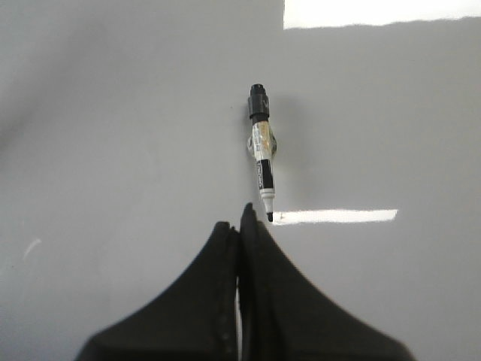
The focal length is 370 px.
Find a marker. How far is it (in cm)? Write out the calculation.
Pixel: (261, 154)
Edge pixels: (251, 86), (272, 204)
Size in the image = sqrt((272 - 251)^2 + (204 - 86)^2) = 120 px
True size: about 11.9 cm
Depth = focal length * true size / size in the image = 370 * 11.9 / 120 = 36.7 cm
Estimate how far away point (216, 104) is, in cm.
38.8
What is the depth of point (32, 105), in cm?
39.0
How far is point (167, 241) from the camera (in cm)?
35.5
